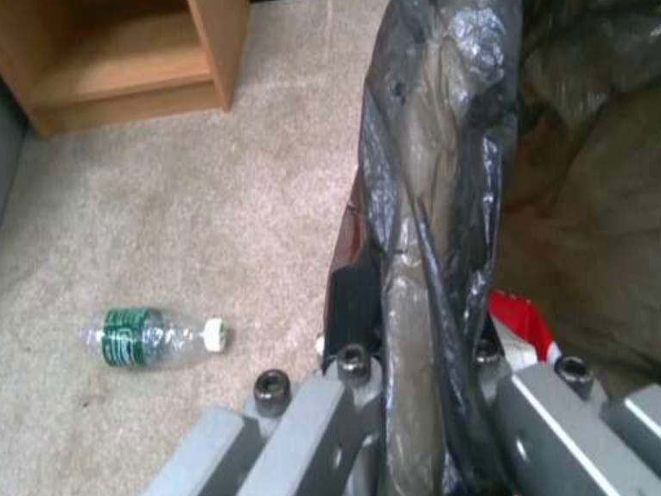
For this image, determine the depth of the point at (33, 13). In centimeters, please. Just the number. 91.4
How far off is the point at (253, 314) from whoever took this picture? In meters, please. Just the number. 0.651
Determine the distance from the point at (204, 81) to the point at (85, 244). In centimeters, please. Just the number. 32.0
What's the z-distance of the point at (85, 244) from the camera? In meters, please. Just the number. 0.760
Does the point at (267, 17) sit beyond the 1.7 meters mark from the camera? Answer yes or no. No.
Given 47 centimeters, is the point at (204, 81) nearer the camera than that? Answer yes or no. No.
